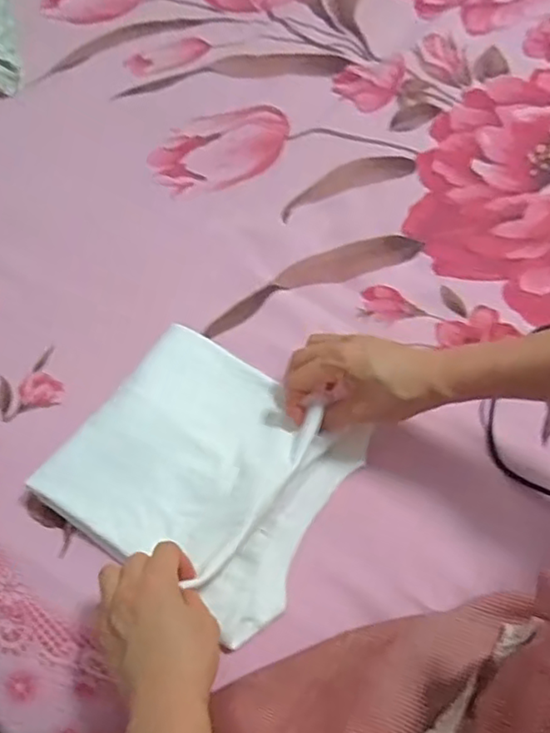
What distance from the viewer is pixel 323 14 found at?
3.064ft

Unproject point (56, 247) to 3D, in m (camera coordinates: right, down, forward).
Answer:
(-0.239, -0.123, 0.717)

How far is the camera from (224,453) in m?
0.563

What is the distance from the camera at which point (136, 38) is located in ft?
3.048

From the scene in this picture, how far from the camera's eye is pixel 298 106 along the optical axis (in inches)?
33.13

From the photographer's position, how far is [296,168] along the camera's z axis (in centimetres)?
80.1

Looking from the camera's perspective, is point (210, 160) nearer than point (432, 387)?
No

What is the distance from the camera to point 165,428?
0.568 metres

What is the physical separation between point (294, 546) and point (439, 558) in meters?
0.126

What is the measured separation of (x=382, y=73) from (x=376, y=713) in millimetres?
761

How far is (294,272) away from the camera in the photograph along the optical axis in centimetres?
71.0

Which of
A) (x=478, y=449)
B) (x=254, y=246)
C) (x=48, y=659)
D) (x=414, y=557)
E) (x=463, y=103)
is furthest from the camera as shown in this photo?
(x=463, y=103)

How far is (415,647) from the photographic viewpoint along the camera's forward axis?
1.366 ft

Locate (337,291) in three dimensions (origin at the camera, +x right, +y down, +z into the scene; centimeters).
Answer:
(6.5, -7.3, 70.4)

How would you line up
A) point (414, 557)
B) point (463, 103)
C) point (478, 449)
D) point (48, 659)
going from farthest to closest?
point (463, 103) → point (478, 449) → point (414, 557) → point (48, 659)

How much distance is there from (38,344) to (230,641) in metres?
0.360

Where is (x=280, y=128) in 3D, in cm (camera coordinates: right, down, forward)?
(0.4, -27.4, 82.7)

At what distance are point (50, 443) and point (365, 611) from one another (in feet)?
1.083

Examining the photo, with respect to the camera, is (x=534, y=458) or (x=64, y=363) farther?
(x=64, y=363)

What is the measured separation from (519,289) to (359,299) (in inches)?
6.37

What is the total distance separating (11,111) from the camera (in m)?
0.842

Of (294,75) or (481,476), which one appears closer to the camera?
(481,476)

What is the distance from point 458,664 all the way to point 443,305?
1.255 ft
